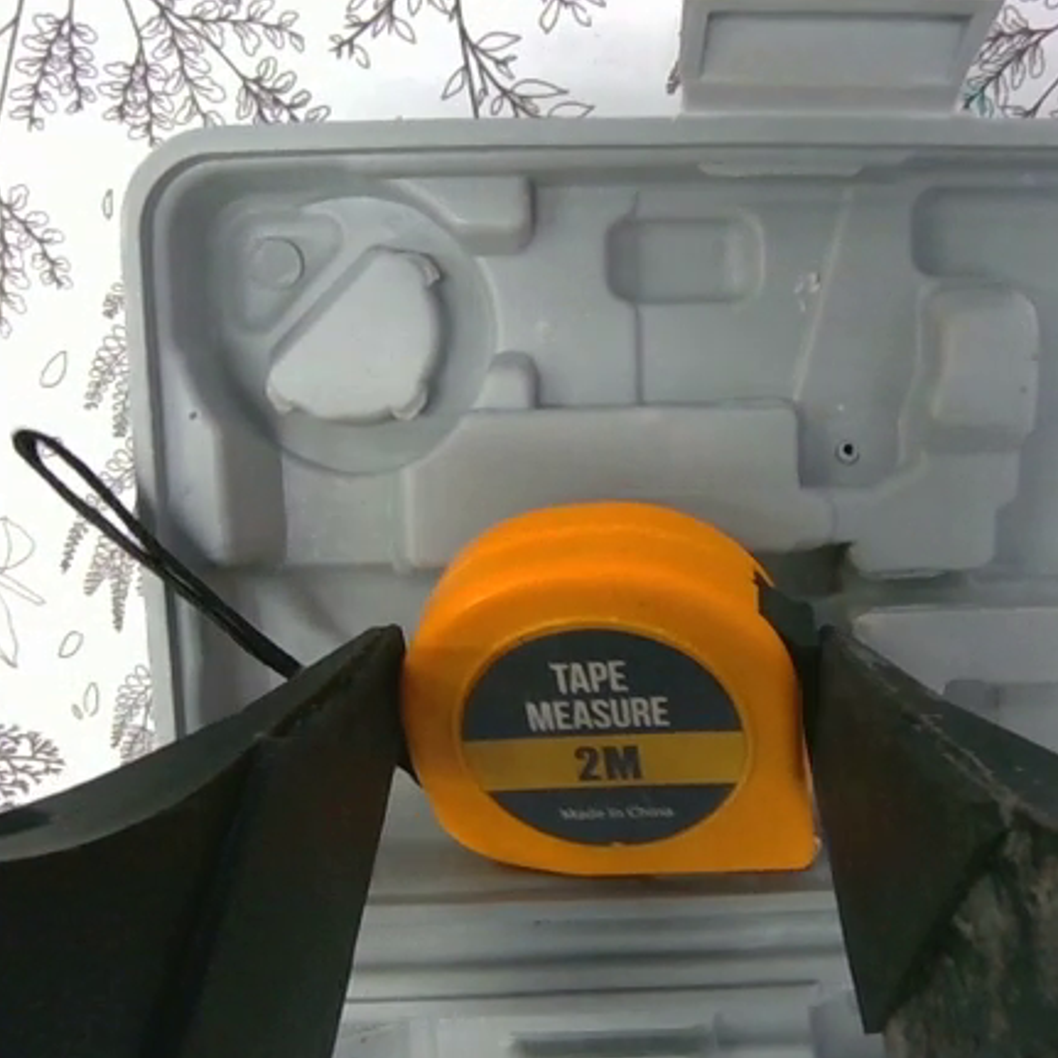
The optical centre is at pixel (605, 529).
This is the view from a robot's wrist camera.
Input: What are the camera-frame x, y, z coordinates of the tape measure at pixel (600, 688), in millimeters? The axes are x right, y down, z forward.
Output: -1, 21, 128
